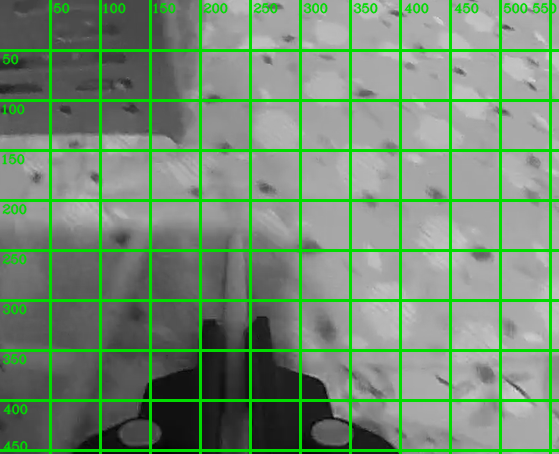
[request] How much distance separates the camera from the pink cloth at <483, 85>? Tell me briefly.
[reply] Looks like 18.2 centimetres.
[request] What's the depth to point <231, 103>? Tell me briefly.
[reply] Roughly 17.1 centimetres.
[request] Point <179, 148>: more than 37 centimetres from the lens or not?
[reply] no
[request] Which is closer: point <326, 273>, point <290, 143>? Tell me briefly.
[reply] Point <326, 273> is closer to the camera.
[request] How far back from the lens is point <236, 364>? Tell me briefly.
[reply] It's 12.4 centimetres away.
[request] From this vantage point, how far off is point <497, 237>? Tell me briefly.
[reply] It's 14.8 centimetres away.
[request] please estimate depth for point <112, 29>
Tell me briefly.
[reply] 12.9 centimetres from the camera.
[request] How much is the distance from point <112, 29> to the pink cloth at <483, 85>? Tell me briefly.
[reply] The distance is about 13.5 centimetres.
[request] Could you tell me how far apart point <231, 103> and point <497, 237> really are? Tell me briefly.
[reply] That's roughly 9.7 centimetres.
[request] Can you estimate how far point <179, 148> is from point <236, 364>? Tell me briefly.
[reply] 7.2 centimetres
